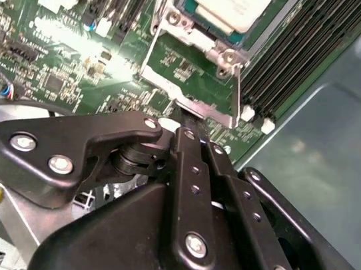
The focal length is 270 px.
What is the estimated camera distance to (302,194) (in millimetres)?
168

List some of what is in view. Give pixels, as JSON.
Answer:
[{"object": "cover", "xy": [184, 100]}]

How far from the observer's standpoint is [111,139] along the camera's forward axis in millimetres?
94

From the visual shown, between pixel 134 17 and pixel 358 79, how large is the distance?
0.148 metres

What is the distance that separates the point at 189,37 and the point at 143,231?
14.1cm

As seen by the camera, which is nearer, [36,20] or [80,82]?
[36,20]

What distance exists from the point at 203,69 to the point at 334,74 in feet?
0.302

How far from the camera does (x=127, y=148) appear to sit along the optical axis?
10.9 centimetres

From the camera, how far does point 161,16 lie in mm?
168

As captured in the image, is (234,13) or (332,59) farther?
(332,59)

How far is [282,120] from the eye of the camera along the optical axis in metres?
0.214

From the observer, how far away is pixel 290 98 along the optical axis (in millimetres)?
206

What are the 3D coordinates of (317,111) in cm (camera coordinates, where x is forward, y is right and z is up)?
(19.0, 9.6, 1.7)

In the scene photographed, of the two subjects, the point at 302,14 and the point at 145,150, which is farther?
the point at 302,14

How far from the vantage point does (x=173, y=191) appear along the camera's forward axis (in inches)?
3.16

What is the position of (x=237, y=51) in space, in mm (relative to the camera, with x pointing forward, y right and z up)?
(184, 39, 57)

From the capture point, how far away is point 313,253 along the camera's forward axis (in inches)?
3.59

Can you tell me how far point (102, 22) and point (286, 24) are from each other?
4.71 inches
